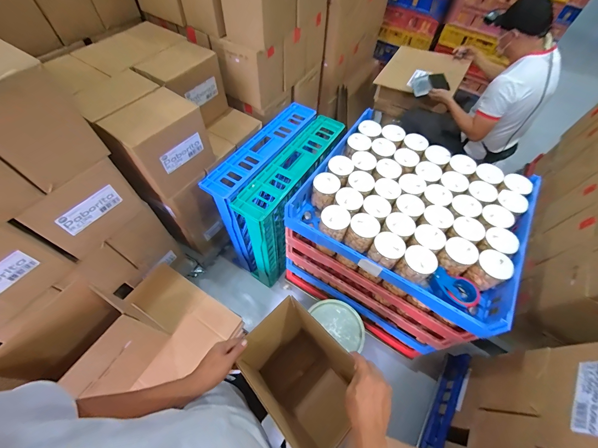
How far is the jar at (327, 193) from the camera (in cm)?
101.2
